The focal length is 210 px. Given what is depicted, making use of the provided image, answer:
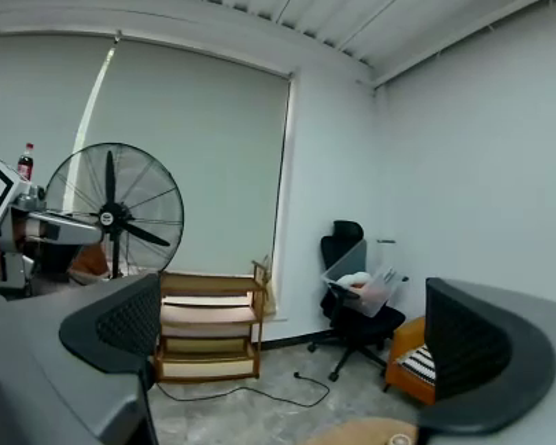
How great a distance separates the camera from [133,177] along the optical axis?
94.2 centimetres

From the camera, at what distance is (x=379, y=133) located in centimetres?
197.2

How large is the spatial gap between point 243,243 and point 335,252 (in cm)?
76.4

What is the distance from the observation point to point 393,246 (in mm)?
1884

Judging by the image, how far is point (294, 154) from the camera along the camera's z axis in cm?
165.1

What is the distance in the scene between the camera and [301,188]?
169.5cm

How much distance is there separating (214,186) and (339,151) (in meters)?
1.17

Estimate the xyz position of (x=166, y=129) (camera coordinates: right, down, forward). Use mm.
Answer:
(-893, -702, 1420)

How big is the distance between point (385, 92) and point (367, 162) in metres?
0.91

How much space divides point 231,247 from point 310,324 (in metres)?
0.98

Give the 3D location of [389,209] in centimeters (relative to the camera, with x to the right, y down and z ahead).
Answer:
(111.0, -10.1, 193.1)

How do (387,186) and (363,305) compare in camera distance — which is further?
(387,186)

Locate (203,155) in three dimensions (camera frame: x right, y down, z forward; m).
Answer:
(-0.598, -0.516, 1.543)

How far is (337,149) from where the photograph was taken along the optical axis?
5.893 ft

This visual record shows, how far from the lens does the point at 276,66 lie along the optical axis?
65.30 inches

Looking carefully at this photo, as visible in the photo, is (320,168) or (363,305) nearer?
(363,305)

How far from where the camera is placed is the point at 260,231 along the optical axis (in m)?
1.76

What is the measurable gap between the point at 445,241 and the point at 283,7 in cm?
238.6

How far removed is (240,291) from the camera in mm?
1332

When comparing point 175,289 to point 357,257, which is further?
point 357,257

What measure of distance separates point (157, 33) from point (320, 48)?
1.56 metres
